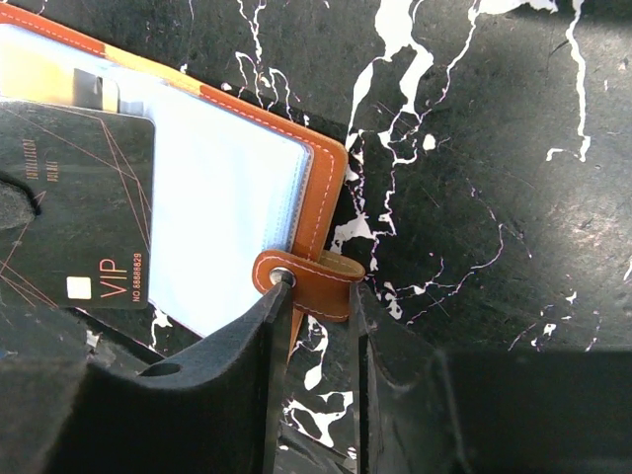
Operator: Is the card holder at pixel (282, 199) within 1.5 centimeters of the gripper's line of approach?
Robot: no
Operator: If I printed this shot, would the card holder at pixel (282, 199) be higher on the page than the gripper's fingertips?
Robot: yes
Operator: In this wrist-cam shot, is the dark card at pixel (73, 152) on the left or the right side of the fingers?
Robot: left
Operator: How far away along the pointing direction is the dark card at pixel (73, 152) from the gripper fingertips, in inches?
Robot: 1.6 inches
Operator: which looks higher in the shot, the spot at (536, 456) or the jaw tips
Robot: the jaw tips
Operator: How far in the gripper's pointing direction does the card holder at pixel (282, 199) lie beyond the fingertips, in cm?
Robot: 1.9 centimeters
